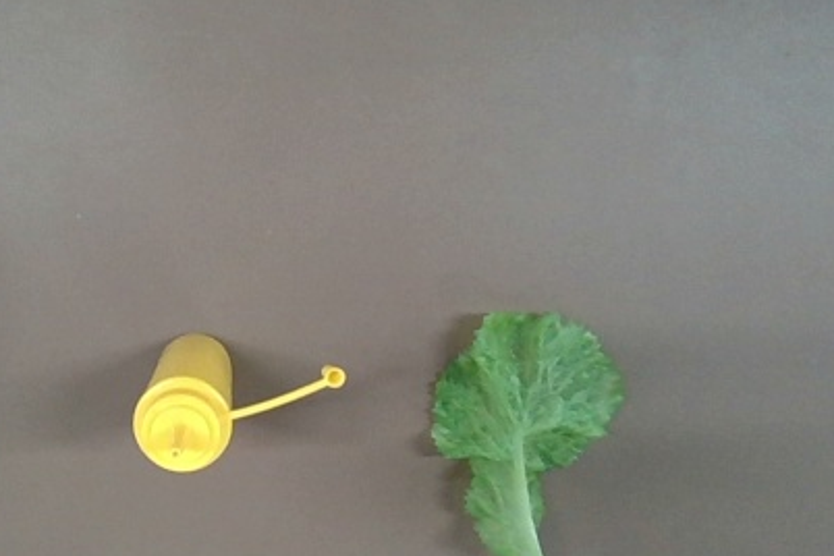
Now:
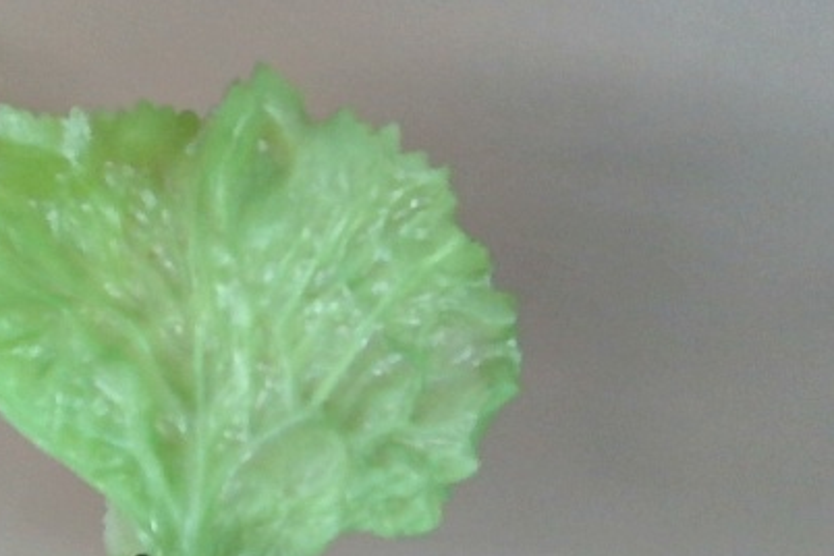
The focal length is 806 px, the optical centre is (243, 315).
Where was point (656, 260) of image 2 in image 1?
[732, 374]
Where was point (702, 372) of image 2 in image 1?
[799, 454]
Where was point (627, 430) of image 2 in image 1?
[759, 514]
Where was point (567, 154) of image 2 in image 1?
[645, 312]
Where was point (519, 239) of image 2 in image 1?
[629, 377]
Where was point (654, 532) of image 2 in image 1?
out of view
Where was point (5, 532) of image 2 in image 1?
out of view
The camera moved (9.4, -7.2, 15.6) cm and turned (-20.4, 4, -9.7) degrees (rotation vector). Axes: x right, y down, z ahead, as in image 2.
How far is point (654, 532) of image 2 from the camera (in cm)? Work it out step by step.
In image 1: out of view, so can't triangulate
Depth ≈ 45.7 cm
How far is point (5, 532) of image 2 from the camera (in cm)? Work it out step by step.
In image 1: out of view, so can't triangulate
Depth ≈ 46.6 cm
